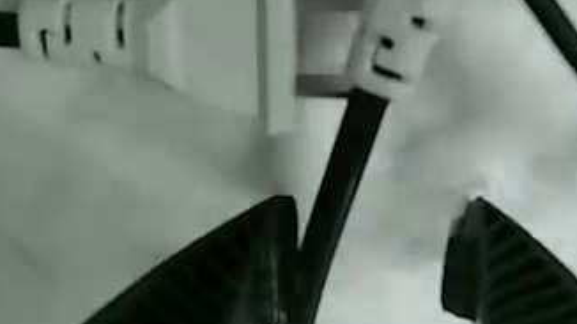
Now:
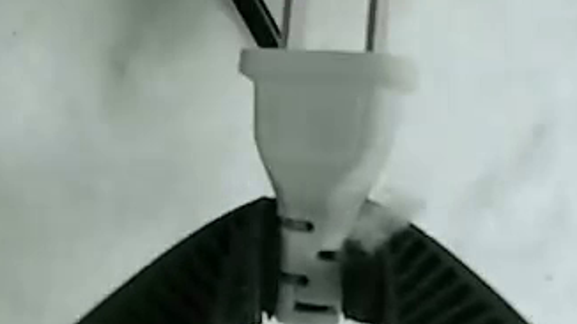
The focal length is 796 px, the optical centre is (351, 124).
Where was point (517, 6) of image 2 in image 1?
out of view
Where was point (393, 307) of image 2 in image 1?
on the gripper
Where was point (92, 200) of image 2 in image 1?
out of view
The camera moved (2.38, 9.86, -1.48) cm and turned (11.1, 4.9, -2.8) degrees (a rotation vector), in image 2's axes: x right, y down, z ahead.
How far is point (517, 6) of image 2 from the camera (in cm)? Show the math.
Same point in image 1: out of view, so can't triangulate
Depth by eye ≈ 15.5 cm
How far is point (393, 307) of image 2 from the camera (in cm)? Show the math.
Same point in image 1: it moves with the camera, so can't triangulate
Depth by eye ≈ 10.9 cm
